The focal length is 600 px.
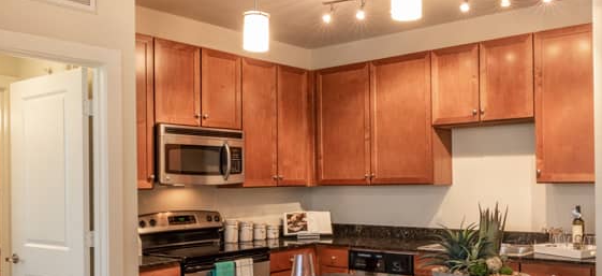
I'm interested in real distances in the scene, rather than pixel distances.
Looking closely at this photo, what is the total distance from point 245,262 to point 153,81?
1323mm

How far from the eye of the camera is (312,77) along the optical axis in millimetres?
5246

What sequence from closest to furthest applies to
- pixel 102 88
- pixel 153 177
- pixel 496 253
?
pixel 496 253 < pixel 102 88 < pixel 153 177

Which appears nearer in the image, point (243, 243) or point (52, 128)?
point (52, 128)

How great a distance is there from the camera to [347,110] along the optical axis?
4965mm

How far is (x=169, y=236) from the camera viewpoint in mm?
4331

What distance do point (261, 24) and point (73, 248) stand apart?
5.96 feet

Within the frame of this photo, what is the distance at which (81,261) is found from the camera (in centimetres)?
333

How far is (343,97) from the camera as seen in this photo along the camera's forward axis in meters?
5.00

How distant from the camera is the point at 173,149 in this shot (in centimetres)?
414

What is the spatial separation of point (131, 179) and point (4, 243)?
1237mm

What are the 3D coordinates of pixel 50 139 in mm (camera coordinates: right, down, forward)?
(-1349, 17, 3604)

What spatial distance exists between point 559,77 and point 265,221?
266cm

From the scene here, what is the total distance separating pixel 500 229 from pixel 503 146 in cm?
254

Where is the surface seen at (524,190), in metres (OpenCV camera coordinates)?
(1.63, 0.38, 4.17)

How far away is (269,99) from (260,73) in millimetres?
212

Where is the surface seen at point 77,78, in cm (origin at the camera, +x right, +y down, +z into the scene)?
(-115, -30, 344)

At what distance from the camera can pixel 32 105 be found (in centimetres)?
376

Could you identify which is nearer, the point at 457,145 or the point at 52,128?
the point at 52,128

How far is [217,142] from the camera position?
4405mm

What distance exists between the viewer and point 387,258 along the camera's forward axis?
13.7 ft

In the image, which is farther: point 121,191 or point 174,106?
point 174,106

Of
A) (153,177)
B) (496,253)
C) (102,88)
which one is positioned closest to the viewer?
(496,253)
